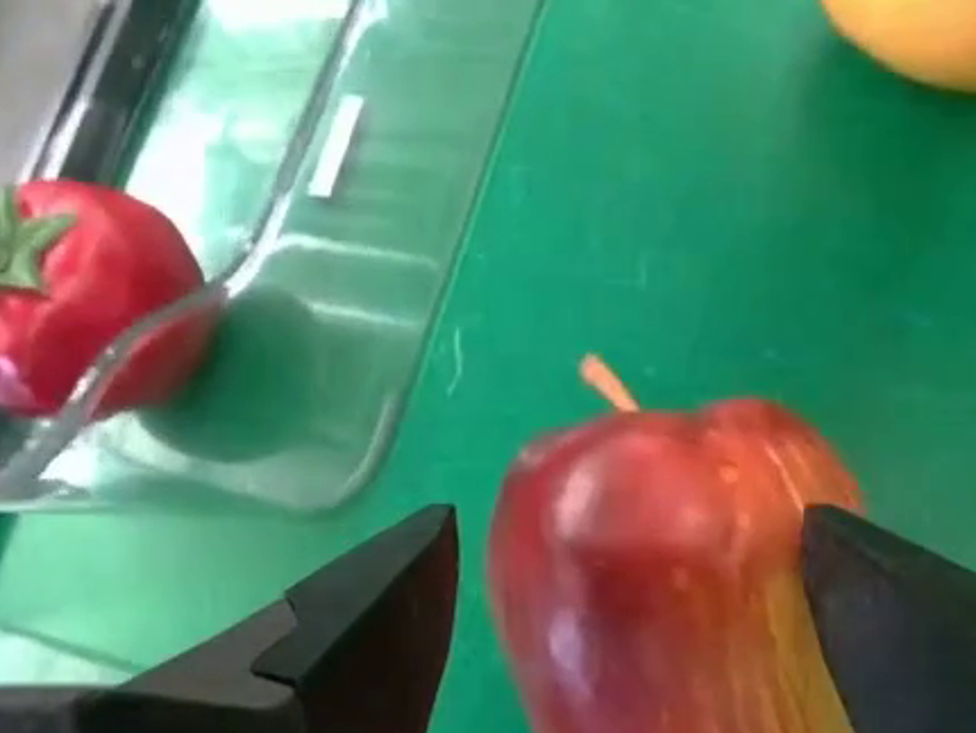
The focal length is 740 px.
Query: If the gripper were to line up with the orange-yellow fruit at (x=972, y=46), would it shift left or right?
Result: Right, judging by the image.
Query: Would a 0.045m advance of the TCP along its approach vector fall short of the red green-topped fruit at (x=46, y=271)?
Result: Yes.
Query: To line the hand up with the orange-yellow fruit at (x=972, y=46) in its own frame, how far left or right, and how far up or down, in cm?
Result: You'd move 8.2cm to the right and 7.8cm up.
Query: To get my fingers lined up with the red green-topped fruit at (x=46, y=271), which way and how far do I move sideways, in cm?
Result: I'd say 14.5cm to the left.
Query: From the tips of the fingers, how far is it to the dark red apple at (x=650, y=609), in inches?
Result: Estimated at 0.5in.
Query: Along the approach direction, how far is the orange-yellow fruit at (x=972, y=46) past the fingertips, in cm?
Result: Approx. 9.0cm.
